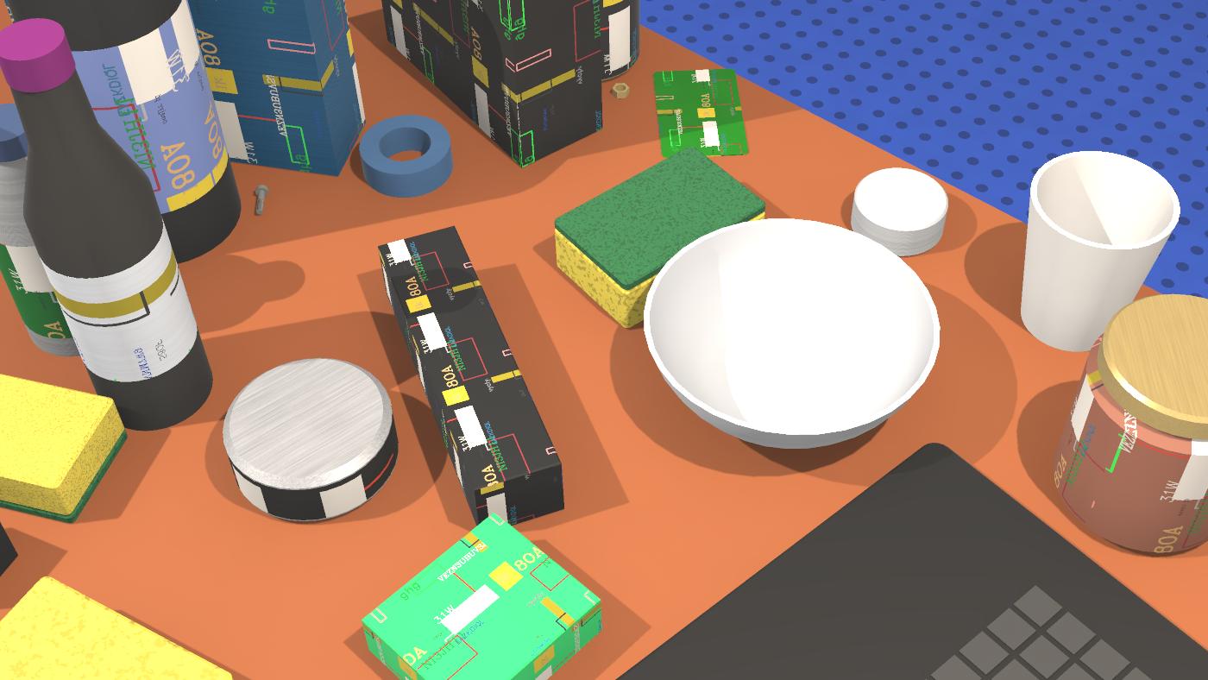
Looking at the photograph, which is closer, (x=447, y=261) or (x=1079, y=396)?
(x=1079, y=396)

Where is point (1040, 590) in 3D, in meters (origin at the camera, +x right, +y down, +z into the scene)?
(0.204, 0.117, 0.706)

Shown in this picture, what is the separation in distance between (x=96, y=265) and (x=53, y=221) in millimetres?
29

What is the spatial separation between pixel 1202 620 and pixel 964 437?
14.5cm

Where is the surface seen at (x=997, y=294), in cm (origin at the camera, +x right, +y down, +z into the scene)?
(22.3, -2.6, 85.3)

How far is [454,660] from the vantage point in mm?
670

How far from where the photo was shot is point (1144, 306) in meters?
0.705

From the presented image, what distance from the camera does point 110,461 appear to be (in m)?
0.780

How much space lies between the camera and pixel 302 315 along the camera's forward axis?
2.796ft

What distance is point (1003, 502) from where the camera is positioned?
0.741 m

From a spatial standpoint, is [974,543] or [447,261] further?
[447,261]

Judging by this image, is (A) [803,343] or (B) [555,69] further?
(B) [555,69]

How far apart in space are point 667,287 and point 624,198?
0.080 m

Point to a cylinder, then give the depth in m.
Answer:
(900, 210), 0.867 m

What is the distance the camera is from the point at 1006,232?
0.887 m

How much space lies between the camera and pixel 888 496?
2.445 feet

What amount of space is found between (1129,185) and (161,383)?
518 mm

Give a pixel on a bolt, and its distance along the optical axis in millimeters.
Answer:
[261, 195], 912 millimeters

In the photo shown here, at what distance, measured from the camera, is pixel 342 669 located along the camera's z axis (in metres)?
0.700
